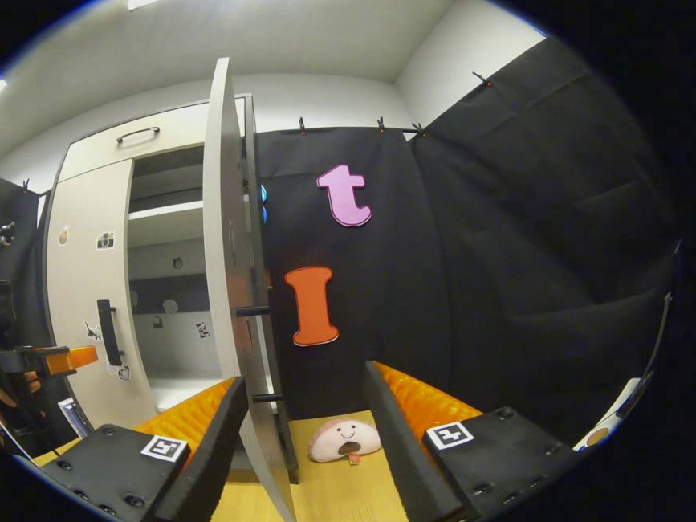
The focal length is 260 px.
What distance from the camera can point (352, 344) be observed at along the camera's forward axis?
43.9 centimetres

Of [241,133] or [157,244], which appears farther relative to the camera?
[157,244]

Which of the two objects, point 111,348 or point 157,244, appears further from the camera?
point 157,244

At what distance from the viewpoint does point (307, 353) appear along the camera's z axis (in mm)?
418

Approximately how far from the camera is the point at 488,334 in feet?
1.386

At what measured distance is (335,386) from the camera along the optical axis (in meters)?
0.415

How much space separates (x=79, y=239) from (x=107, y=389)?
0.594 feet

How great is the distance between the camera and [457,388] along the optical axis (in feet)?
1.461

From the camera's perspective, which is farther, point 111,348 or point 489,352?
point 489,352

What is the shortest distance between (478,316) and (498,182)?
11.32 inches

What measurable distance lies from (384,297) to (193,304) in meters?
0.328

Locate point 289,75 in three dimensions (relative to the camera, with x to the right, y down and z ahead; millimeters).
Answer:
(-251, -1188, 1062)

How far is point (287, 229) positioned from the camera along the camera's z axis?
0.456m

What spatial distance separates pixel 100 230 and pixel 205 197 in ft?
0.663

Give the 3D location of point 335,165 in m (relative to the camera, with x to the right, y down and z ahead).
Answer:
(-0.020, -0.230, 0.511)

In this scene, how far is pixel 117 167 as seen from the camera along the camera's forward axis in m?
0.176

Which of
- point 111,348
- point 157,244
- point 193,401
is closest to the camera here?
point 193,401

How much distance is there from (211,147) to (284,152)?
471 millimetres

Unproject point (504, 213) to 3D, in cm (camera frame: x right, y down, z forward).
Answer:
(29.9, -10.0, 41.0)

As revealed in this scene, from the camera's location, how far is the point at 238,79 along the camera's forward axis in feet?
3.224

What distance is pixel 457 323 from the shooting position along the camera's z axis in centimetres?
47.9

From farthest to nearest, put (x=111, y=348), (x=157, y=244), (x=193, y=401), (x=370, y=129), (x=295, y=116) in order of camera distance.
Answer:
(x=295, y=116) → (x=370, y=129) → (x=157, y=244) → (x=111, y=348) → (x=193, y=401)

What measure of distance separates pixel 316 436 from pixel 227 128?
36.2 cm
